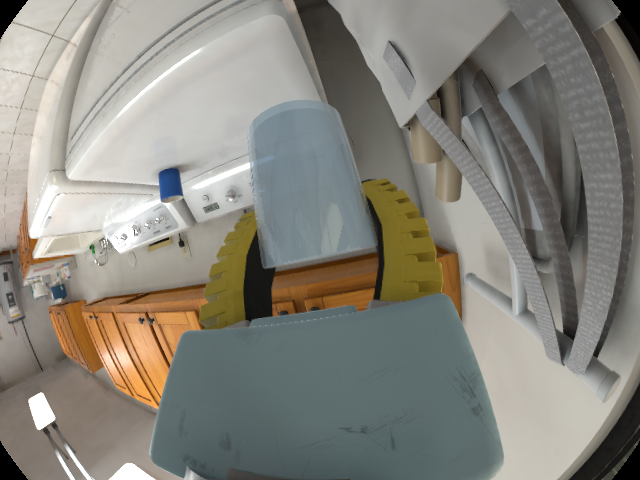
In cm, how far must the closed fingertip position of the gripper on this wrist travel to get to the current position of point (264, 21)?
29.1

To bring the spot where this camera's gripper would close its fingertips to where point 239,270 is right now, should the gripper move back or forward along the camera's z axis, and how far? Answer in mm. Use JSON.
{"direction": "back", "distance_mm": 45}

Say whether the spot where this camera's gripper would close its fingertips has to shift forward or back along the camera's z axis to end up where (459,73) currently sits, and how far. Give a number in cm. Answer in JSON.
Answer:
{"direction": "forward", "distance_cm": 2.1}

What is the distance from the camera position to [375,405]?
3.3 centimetres

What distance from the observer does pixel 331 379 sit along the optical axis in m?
0.039

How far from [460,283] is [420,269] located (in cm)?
62.1

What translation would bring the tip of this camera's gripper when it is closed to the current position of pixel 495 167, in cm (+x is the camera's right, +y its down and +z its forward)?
(20.0, -6.7, 5.5)

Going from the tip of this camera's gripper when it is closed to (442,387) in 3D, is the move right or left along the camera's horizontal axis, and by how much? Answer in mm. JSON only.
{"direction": "right", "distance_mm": 24}

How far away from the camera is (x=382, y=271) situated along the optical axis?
0.246ft

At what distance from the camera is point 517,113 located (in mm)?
153

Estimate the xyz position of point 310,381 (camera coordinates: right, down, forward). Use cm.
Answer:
(-0.2, 2.9, 4.0)

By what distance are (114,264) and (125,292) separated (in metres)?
0.238

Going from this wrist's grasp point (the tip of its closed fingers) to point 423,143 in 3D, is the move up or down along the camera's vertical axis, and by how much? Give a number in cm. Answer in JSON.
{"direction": "up", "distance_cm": 8.4}

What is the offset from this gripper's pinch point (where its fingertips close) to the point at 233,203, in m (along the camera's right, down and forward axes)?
(-0.335, -0.127, 0.694)

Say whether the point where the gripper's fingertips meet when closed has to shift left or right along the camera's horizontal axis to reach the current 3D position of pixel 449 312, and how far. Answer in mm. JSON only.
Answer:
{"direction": "right", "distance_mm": 30}

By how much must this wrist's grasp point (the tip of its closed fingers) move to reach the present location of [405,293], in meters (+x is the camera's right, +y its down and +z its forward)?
(0.026, 0.030, -0.077)

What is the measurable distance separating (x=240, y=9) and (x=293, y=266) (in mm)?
889

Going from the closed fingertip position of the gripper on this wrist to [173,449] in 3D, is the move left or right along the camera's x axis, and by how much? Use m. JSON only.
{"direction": "left", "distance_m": 0.032}

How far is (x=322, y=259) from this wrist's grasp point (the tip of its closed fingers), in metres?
0.801

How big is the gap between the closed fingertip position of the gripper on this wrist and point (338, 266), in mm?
749
